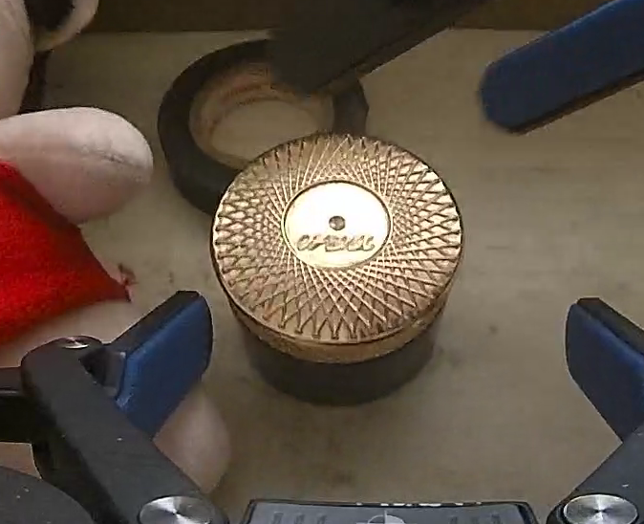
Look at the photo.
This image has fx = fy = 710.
Query: which one is more distant the surface at (533,360) or the surface at (633,460)
Result: the surface at (533,360)
Query: How far do you reckon the surface at (635,405) is from the surface at (528,326)?
Result: 9.5 cm
Query: In this picture, how far from the camera is the surface at (528,326)?
Result: 19.7 cm
Query: What's the distance from my viewpoint to the surface at (479,307)?
Result: 20.1 cm
Query: Tell me how far it is between the surface at (533,360) and the surface at (633,460).
Result: 12.2 cm
Query: Which is the far one, the surface at (476,151) or the surface at (635,405)?
Result: the surface at (476,151)
Query: What's the distance between the surface at (476,151) and the surface at (479,307)?
Result: 5.7 cm
